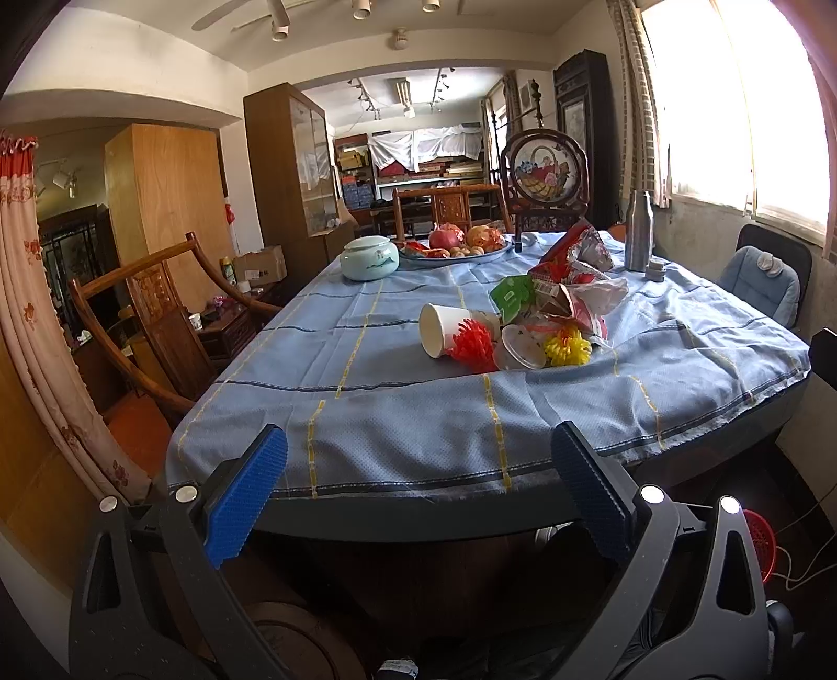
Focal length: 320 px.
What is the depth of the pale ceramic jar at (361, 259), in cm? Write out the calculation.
Actual size: about 13.8 cm
Edge pixels: (339, 263), (398, 254)
Apparent size = sqrt((398 - 339)^2 + (263 - 254)^2) = 60 px
Distance = focal length * actual size / apparent size = 320 * 13.8 / 60 = 73.6 cm
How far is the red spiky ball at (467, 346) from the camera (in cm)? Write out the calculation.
Actual size: about 4.6 cm
Edge pixels: (450, 350), (493, 342)
Apparent size = sqrt((493 - 450)^2 + (350 - 342)^2) = 44 px
Distance = focal length * actual size / apparent size = 320 * 4.6 / 44 = 33.5 cm
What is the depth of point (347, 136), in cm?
419.4
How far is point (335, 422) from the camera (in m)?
0.266
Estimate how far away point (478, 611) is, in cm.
62.7
